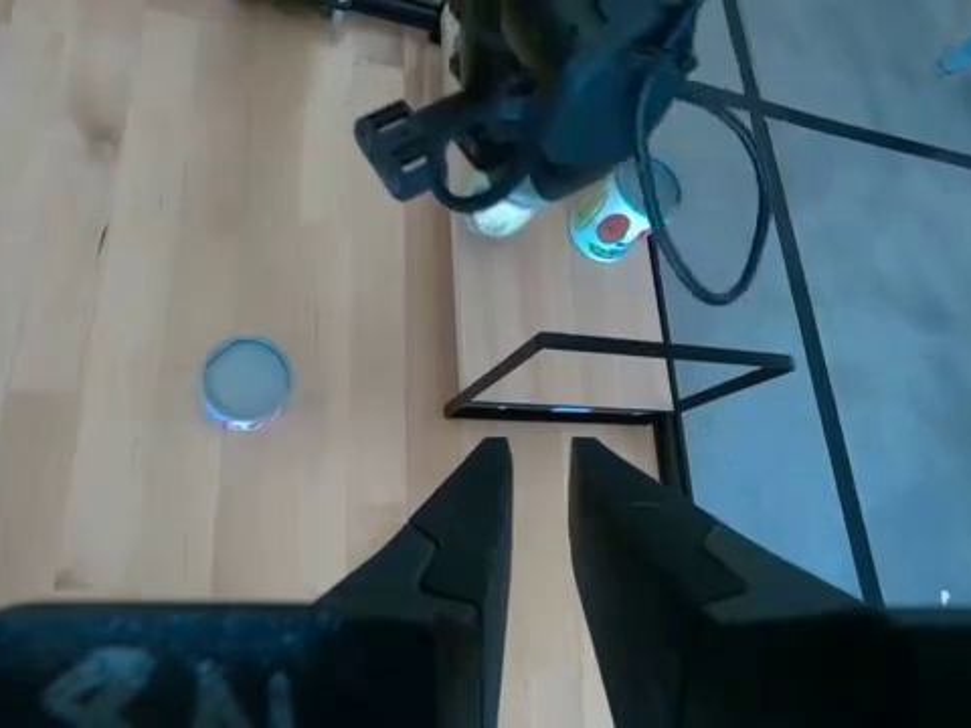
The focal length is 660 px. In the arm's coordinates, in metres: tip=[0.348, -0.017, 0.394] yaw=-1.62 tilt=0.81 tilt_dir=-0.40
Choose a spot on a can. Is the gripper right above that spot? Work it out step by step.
Can: at (247, 381)
Where the gripper would land: (280, 589)
Error right in the image ≈ -0.041 m
Error up in the image ≈ 0.143 m
Image right, in the arm's axes = (cos(yaw), sin(yaw)) = (cos(-1.62), sin(-1.62)) = (-0.049, -0.999)
Image up, in the arm's axes = (-sin(yaw), cos(yaw)) = (0.999, -0.049)
Move = error right * image right + error up * image up = -0.041 * (-0.049, -0.999) + 0.143 * (0.999, -0.049) = (0.145, 0.034) m
Target = tip + move = (0.348, -0.017) + (0.145, 0.034) = (0.493, 0.017) m
Length of the move = sqrt(0.145^2 + 0.034^2) = 0.149 m
Lined up (within 0.02 m)? 0.149 >= 0.02, so no
